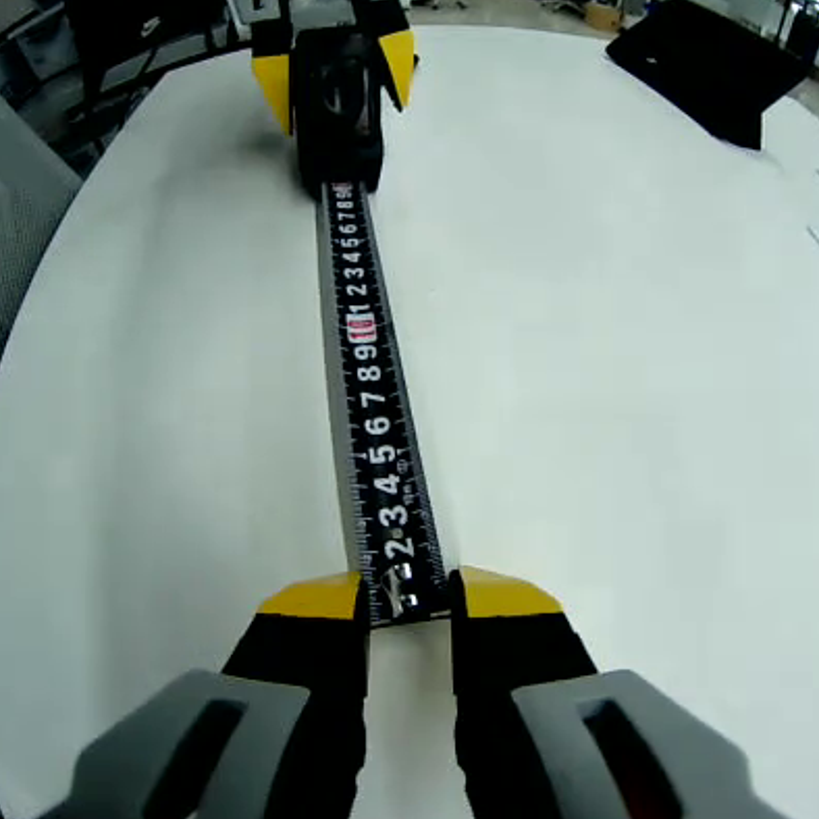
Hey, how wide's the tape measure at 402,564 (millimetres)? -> About 27 millimetres, judging by the image.
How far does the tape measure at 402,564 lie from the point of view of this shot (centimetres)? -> The camera is 11.7 centimetres from the tape measure at 402,564.
